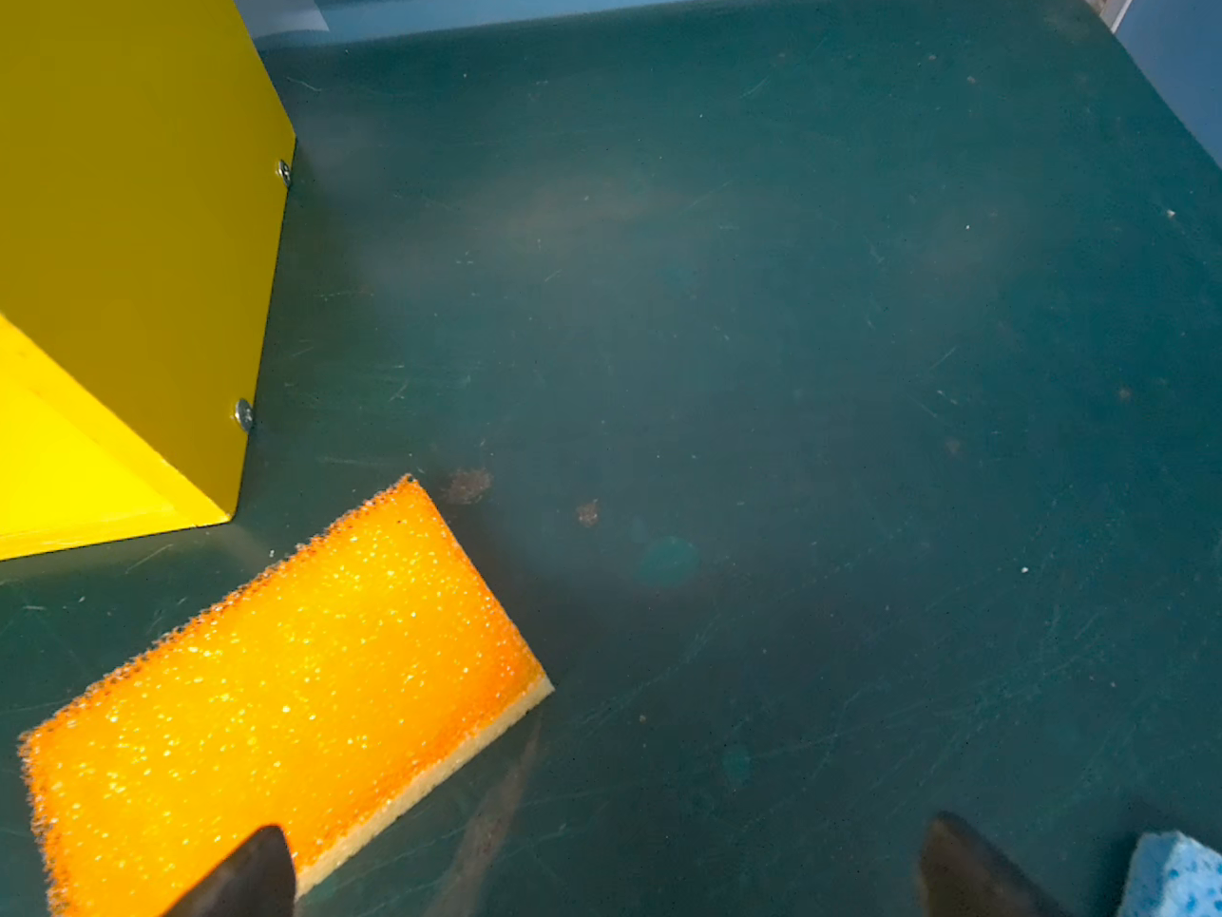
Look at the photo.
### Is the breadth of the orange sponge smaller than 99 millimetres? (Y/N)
Y

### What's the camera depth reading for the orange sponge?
~158 millimetres

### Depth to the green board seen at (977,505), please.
~193 millimetres

